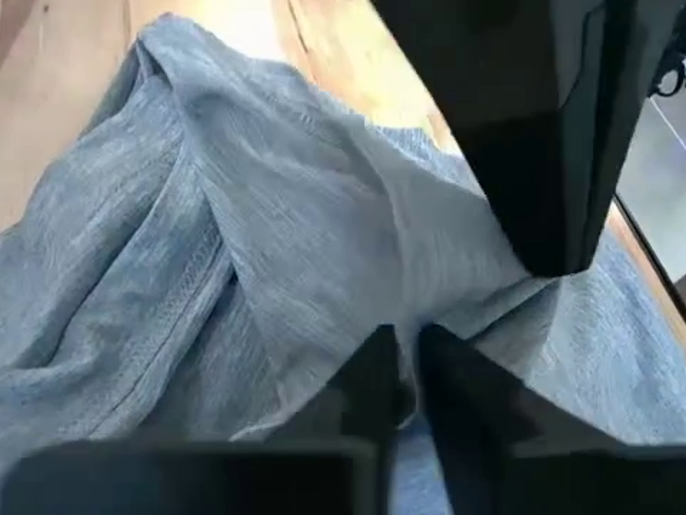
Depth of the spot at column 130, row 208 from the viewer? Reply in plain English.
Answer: From the viewpoint of this photo, the spot at column 130, row 208 is 15 centimeters away.
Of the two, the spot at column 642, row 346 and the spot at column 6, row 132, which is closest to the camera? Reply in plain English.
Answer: Looking at the spot at column 642, row 346 and the spot at column 6, row 132, what sits nearer the lens is the spot at column 6, row 132.
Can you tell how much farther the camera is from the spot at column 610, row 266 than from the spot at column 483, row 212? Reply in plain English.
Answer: The extra depth of the spot at column 610, row 266 over the spot at column 483, row 212 is 13 centimeters.
